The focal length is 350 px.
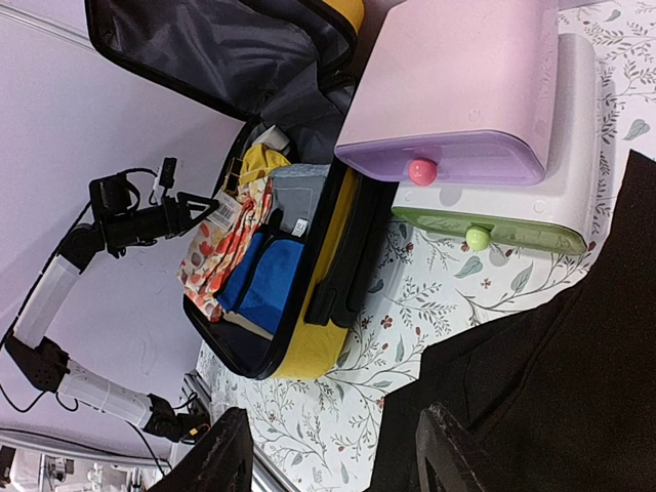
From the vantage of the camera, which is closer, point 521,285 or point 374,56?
point 521,285

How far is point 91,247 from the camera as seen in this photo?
48.3cm

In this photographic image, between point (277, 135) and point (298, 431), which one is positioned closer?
point (298, 431)

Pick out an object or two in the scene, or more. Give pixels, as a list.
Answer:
- black garment (554, 390)

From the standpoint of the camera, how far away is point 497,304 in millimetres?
306

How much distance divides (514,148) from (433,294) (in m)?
0.212

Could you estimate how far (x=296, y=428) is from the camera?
46.5 centimetres

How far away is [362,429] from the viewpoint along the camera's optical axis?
0.378m

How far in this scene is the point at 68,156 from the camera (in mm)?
649

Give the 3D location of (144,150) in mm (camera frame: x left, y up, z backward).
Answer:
(464, 234, -767)

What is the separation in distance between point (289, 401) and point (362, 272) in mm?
247

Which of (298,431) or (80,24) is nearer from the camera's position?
(298,431)

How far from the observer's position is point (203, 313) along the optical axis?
600 mm

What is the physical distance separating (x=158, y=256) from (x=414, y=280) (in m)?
0.679

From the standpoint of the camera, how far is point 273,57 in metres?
0.578

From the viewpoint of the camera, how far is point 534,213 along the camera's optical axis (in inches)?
8.93

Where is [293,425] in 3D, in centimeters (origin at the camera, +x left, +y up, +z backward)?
(5.4, -27.1, -47.1)

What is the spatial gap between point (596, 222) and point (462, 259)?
0.146m
